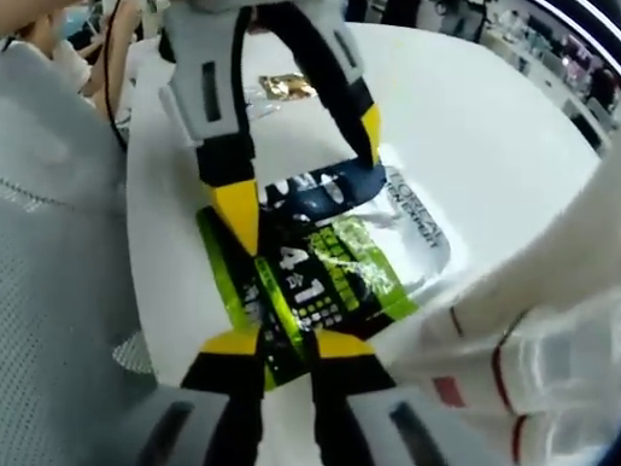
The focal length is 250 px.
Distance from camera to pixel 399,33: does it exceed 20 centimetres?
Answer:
Yep
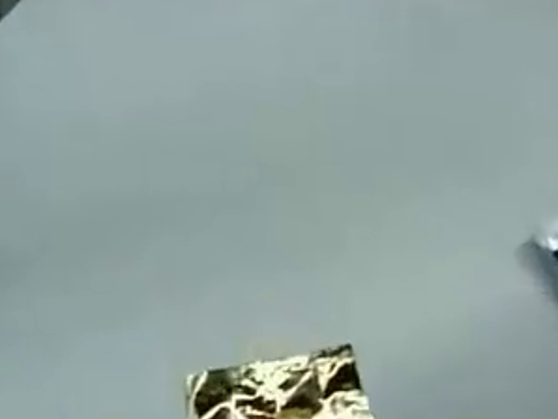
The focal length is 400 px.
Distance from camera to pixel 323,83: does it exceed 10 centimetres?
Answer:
Yep
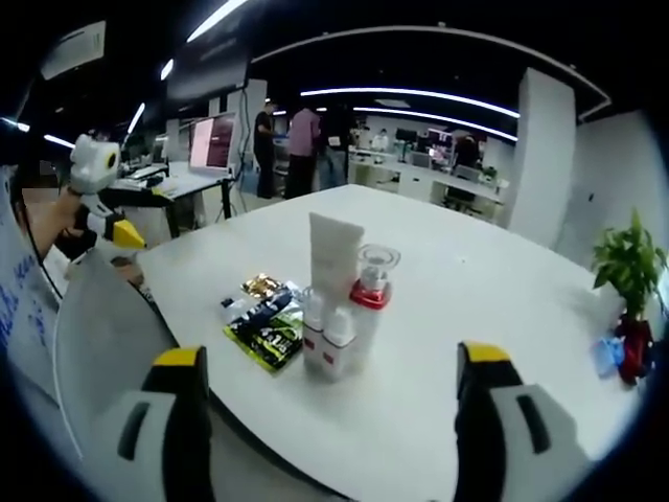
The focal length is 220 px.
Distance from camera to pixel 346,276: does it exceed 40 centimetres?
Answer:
Nope
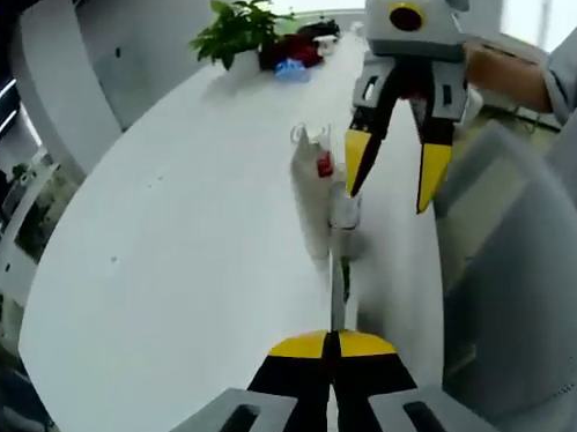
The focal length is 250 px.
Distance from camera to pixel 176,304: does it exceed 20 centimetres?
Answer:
Yep
